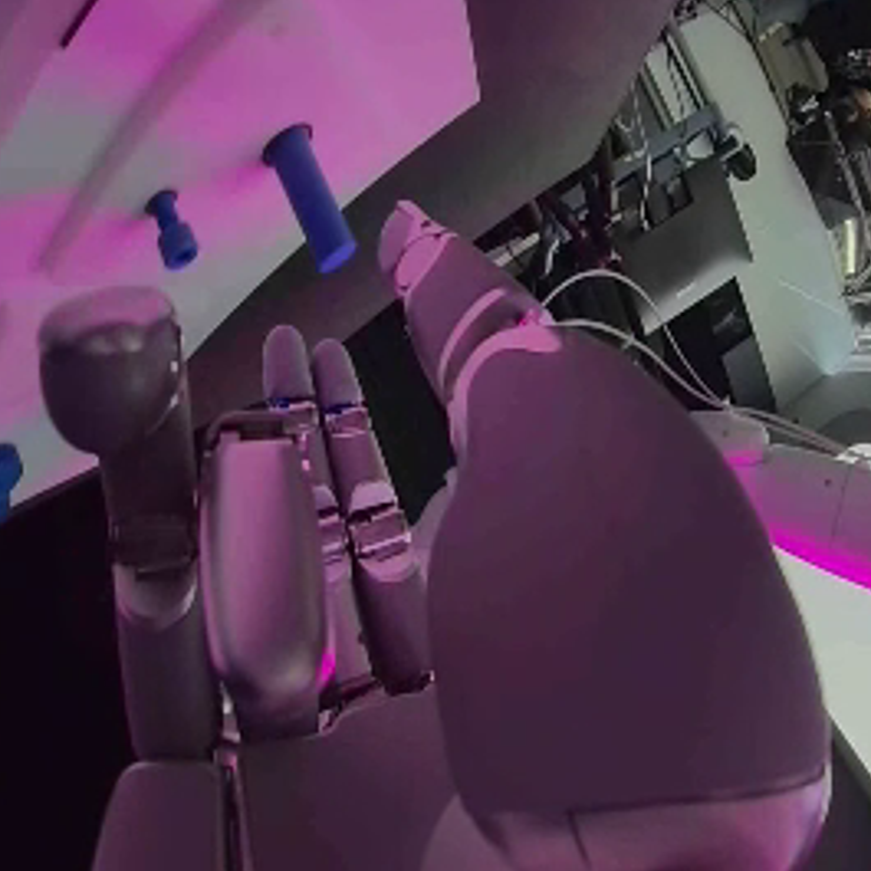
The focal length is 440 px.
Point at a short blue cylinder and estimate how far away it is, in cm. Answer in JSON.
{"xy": [290, 152], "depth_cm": 14.3}
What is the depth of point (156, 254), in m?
0.146
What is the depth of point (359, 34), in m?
0.128
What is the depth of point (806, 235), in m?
2.323
